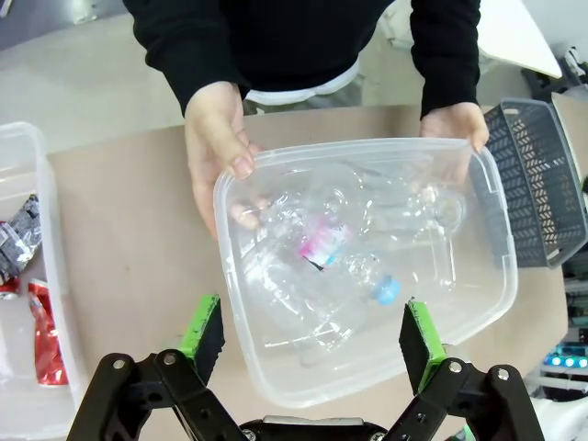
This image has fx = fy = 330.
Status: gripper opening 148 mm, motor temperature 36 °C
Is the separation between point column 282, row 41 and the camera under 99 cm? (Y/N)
Y
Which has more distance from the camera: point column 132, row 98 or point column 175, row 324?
point column 132, row 98
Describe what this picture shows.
A person in a black top holds a clear plastic bin with plastic bottles in it over a table, with two gripper fingers in the foreground and a bin of crumpled wrappers on the left.
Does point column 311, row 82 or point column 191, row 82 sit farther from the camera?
point column 311, row 82
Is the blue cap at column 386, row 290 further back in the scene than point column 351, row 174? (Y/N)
Y
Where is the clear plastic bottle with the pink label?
In the clear plastic bin
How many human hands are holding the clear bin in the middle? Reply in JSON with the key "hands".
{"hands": 2}
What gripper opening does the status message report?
148 mm
